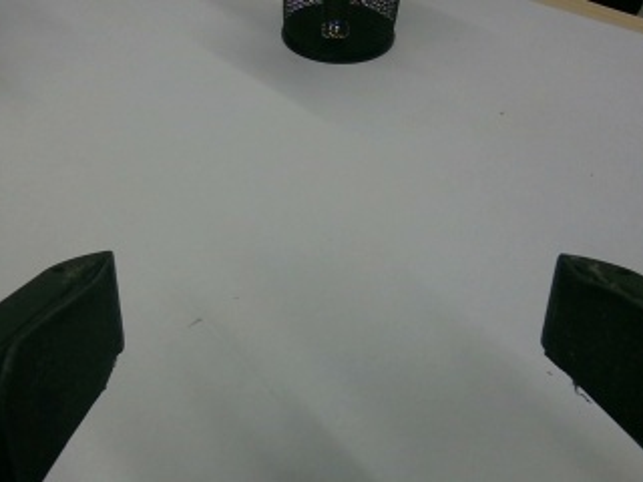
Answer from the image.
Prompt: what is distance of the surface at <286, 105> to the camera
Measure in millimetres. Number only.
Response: 269

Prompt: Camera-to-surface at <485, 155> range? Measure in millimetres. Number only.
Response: 246

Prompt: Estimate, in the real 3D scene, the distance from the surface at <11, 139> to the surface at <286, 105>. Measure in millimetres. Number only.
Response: 161

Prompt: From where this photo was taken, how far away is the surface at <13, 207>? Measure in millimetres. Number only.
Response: 206

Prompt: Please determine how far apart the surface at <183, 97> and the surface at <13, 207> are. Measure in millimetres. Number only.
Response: 118

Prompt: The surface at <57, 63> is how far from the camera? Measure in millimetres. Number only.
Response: 289

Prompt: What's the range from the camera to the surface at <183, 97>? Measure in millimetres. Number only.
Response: 269

